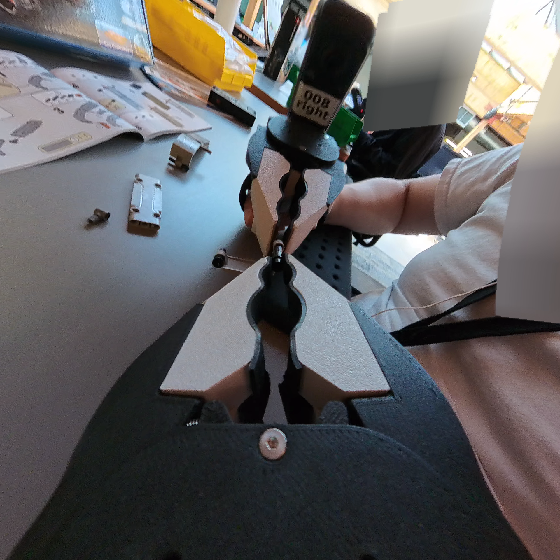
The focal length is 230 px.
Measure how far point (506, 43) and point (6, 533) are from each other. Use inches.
290.7
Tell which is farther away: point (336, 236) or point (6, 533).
point (336, 236)
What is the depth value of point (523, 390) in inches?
6.5
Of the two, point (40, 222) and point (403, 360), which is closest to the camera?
point (403, 360)
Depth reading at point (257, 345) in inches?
3.1
